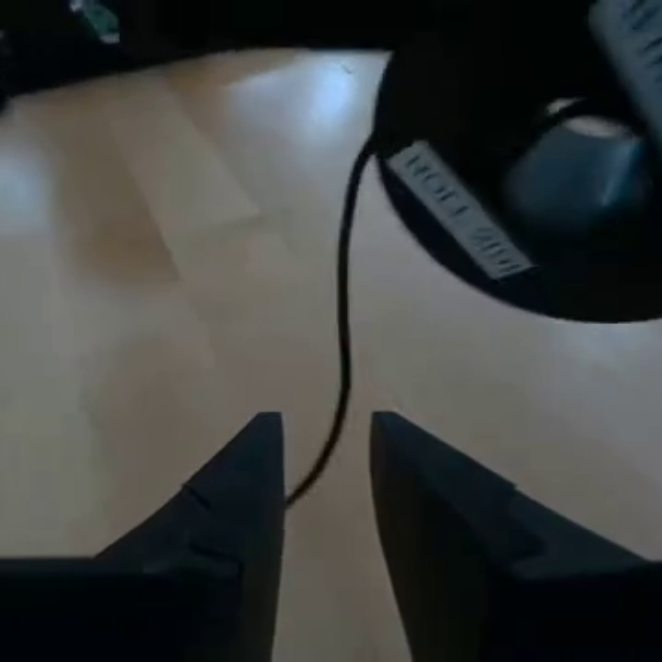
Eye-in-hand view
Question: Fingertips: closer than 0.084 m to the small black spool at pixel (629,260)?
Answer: Yes.

